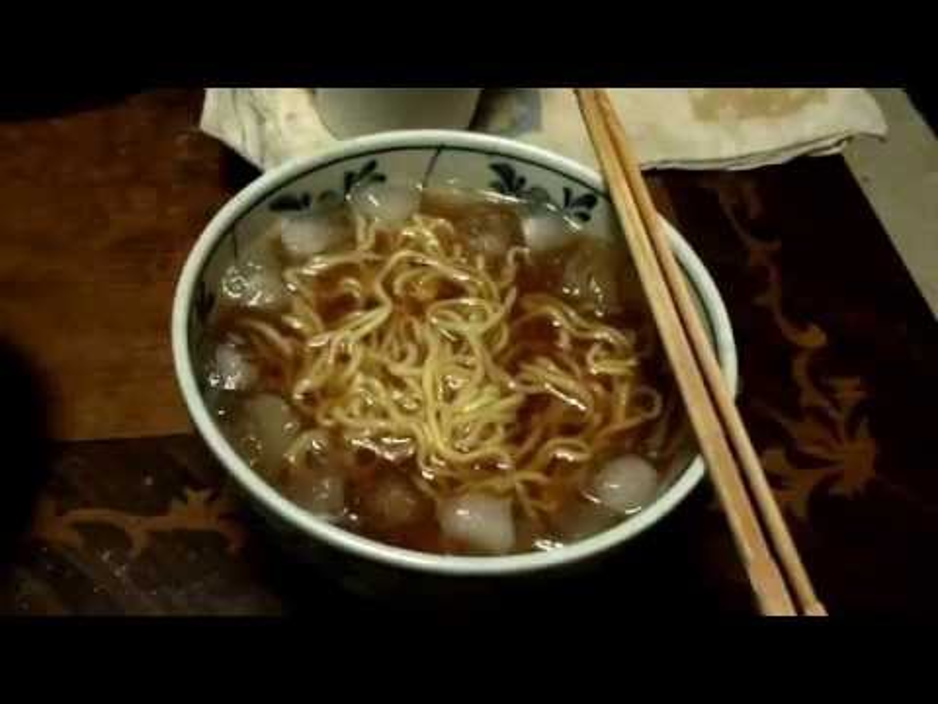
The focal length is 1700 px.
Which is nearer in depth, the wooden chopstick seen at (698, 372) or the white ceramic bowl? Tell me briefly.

The wooden chopstick is closest.

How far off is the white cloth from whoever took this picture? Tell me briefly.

I'd say 71.3 cm.

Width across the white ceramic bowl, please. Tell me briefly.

Maybe 19.7 cm.

